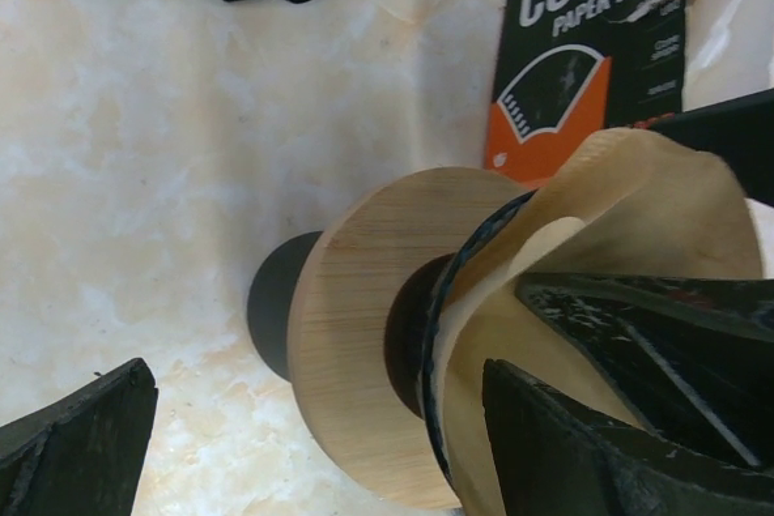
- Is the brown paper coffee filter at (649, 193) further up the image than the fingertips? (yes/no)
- Yes
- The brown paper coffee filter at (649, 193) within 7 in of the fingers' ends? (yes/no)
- Yes
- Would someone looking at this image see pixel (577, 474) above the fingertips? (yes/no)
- No
